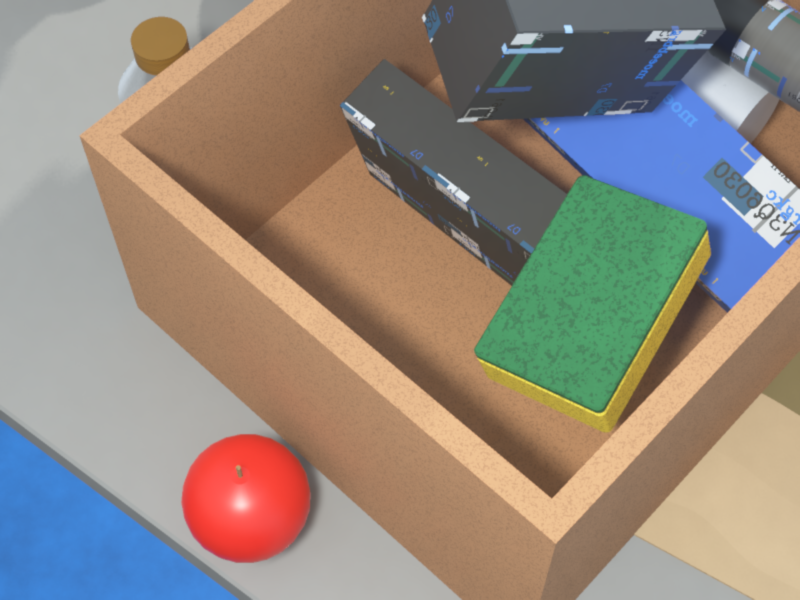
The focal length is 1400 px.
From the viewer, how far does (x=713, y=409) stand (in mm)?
681

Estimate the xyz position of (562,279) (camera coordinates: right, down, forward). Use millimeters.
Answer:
(79, -10, 683)

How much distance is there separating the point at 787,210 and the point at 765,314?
143mm

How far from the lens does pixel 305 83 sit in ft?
2.555

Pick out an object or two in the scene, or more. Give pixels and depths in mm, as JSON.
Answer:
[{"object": "sponge", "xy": [594, 301], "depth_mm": 673}]

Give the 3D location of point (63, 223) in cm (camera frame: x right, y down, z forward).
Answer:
(-20.5, -4.7, 85.0)

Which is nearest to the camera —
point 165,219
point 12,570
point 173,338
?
point 165,219

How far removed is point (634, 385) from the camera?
26.64 inches

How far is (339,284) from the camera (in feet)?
2.708

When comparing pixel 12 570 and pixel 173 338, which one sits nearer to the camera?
pixel 173 338

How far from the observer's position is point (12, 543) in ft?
5.131

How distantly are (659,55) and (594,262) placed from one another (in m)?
0.107

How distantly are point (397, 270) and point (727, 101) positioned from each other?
0.216 metres

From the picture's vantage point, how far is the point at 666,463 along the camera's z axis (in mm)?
674

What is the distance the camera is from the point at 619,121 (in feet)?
2.504

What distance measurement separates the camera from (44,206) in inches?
33.73

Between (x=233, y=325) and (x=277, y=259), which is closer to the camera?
(x=233, y=325)

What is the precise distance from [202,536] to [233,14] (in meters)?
0.382
